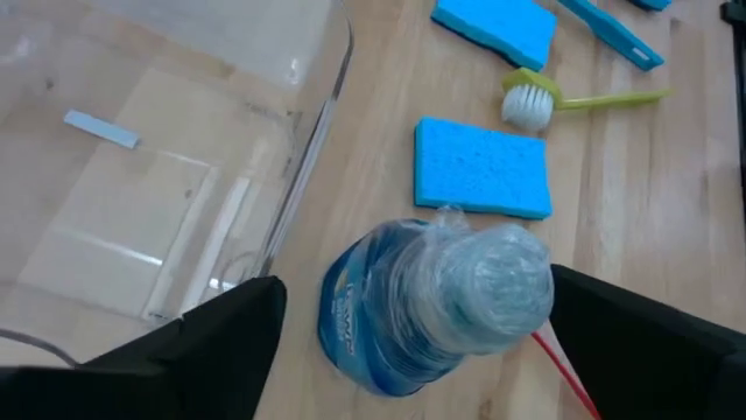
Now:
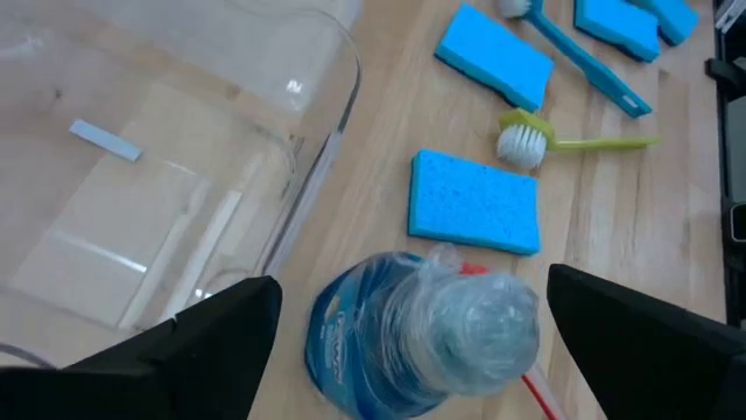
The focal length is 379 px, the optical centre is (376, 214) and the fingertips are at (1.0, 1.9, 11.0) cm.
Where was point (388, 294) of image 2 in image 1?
[394, 258]
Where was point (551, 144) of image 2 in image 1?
[559, 103]
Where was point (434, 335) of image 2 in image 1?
[442, 294]
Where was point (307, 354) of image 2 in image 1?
[320, 330]
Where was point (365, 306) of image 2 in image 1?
[371, 274]
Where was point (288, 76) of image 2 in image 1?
[282, 51]
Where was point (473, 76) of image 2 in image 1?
[473, 38]
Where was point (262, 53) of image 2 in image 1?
[254, 28]
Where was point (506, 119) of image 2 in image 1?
[510, 80]
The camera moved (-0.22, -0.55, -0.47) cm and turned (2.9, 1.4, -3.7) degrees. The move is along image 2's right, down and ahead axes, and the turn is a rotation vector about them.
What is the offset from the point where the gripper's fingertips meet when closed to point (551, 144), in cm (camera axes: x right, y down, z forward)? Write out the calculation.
Same point in image 1: (559, 103)
Lens distortion: small
With the camera's turn undone = (559, 103) rotated by (-2.9, -1.4, 3.7) degrees = (551, 136)
Parallax in y = 136 - 144 = -8 px, too small to triangulate
Depth by eye: about 29.8 cm
Right of the camera: about 13.9 cm
Down from the camera: about -5.6 cm
Offset = (right, down, depth) - fingertips = (13.9, -5.6, 29.8) - (1.0, 1.9, 11.0) = (12.9, -7.5, 18.8) cm
If I closed now, would that point be between the fingertips? no
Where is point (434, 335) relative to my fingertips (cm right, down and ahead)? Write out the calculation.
Same point in image 1: (442, 294)
Lens distortion: small
With the camera's turn undone = (442, 294) rotated by (-2.9, -1.4, 3.7) degrees = (427, 318)
Parallax in y = 318 - 335 = -17 px
Pixels from centre = 318 - 214 = 104 px
Depth = (focal length * move down - pixels from centre * move ahead) / parallax = (379 * (-0.55) - 104 * (-0.47)) / (-17) = (-208.45 - (-48.88)) / (-17) = -159.57 / (-17) = 9.4 cm
Right of the camera = (x - centre x) * depth / focal length = (434 - 376) * 9.4 / 379 = 1.4 cm
Down from the camera = (y - centre y) * depth / focal length = (335 - 214) * 9.4 / 379 = 3.0 cm
Offset = (right, down, depth) - fingertips = (1.4, 3.0, 9.4) - (1.0, 1.9, 11.0) = (0.4, 1.1, -1.6) cm
If I closed now, would that point be between the fingertips? yes
